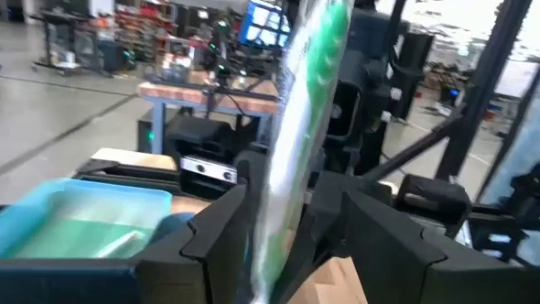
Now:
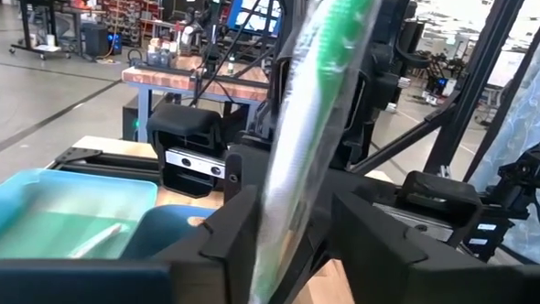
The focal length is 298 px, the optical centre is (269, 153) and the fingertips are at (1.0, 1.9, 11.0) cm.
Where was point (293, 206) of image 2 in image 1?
[292, 204]
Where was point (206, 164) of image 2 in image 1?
[219, 170]
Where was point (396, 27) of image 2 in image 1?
[389, 44]
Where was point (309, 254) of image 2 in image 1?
[311, 249]
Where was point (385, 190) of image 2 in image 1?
[383, 194]
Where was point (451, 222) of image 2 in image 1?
[444, 221]
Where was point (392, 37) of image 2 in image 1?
[385, 53]
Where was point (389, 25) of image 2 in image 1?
[382, 42]
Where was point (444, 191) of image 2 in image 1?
[435, 192]
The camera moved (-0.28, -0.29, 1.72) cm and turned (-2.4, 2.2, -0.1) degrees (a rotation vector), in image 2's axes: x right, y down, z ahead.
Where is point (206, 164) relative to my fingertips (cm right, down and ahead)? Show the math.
Match in image 1: (219, 170)
Lens distortion: small
With the camera's turn undone = (219, 170) rotated by (2.4, -2.2, 0.1) degrees = (207, 157)
Disparity in y = 157 - 164 = -7 px, too small to triangulate
Estimated depth: about 18.3 cm
Right of the camera = (x - centre x) * depth / focal length = (206 - 269) * 18.3 / 298 = -3.9 cm
Down from the camera = (y - centre y) * depth / focal length = (164 - 153) * 18.3 / 298 = 0.7 cm
Offset = (right, down, depth) - fingertips = (-3.9, 0.7, 18.3) - (1.0, 1.9, 11.0) = (-4.9, -1.2, 7.3) cm
Between the fingers? no
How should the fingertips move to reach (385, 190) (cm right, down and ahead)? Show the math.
Match in image 1: (383, 194)
Lens distortion: small
With the camera's turn undone = (383, 194) rotated by (2.4, -2.2, 0.1) degrees = (369, 181)
Disparity in x = 369 - 385 = -16 px
Pixels from centre = 369 - 269 = 100 px
Depth = (focal length * move right - pixels from centre * move ahead) / disparity = (298 * (-0.28) - 100 * 1.72) / (-16) = (-83.44 - 172) / (-16) = -255.44 / (-16) = 16.0 cm
Right of the camera = (x - centre x) * depth / focal length = (385 - 269) * 16.0 / 298 = 6.2 cm
Down from the camera = (y - centre y) * depth / focal length = (190 - 153) * 16.0 / 298 = 2.0 cm
Offset = (right, down, depth) - fingertips = (6.2, 2.0, 16.0) - (1.0, 1.9, 11.0) = (5.2, 0.1, 5.0) cm
Between the fingers? no
